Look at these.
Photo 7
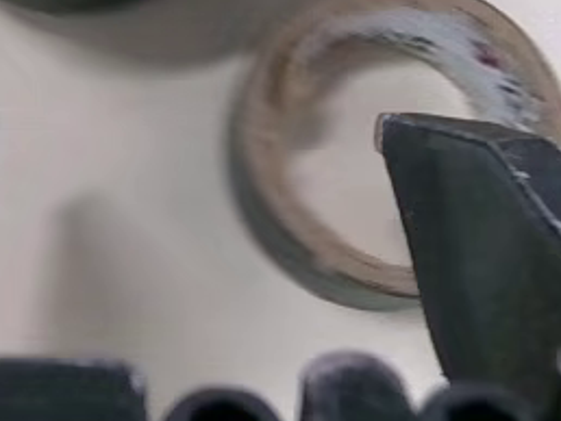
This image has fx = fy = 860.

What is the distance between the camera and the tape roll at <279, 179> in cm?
13.1 cm or so.
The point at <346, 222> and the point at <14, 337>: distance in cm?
Looks like 5.2 cm.
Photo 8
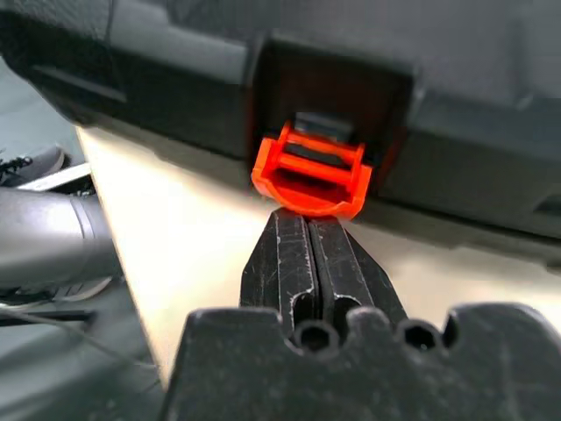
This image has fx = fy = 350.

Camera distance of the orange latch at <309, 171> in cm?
Around 9.2 cm.
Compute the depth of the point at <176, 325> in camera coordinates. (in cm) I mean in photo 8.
The point at <176, 325> sits about 11.7 cm away.
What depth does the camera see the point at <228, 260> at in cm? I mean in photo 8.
Depth: 12.6 cm.
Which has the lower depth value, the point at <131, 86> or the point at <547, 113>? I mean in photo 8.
The point at <547, 113>, it seems.
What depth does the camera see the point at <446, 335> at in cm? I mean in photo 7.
Around 10.2 cm.
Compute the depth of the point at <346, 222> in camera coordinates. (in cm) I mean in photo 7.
Roughly 13.6 cm from the viewpoint.
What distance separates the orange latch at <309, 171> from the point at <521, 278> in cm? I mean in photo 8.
9.4 cm or so.
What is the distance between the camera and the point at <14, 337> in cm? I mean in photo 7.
Somewhere near 12.0 cm.
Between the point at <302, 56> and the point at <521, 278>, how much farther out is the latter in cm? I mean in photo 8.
The point at <521, 278> is farther by 4.1 cm.
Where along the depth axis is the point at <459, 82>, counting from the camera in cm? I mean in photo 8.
Depth: 8.0 cm.
